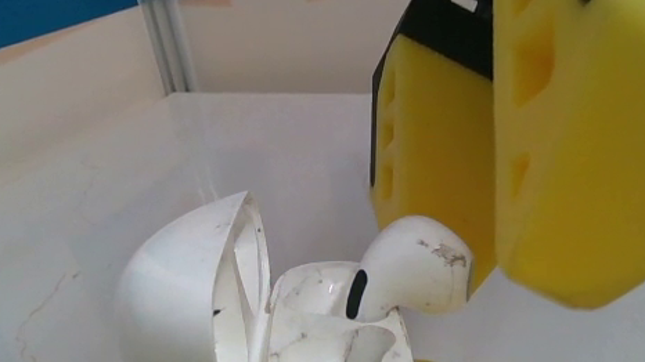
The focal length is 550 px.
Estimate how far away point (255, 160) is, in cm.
55.2
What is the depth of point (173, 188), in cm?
52.0
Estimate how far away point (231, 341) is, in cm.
6.5
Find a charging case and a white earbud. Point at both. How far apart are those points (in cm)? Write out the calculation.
Charging case: pixel (217, 343), depth ~ 6.0 cm
White earbud: pixel (414, 267), depth ~ 7.9 cm
Difference in the image plane ~ 2.5 cm
Depth difference = 7.9 - 6.0 = 1.9 cm
Distance = sqrt(difference in the image plane**2 + depth difference**2) = sqrt(2.5**2 + 1.9**2) = 3.1 cm
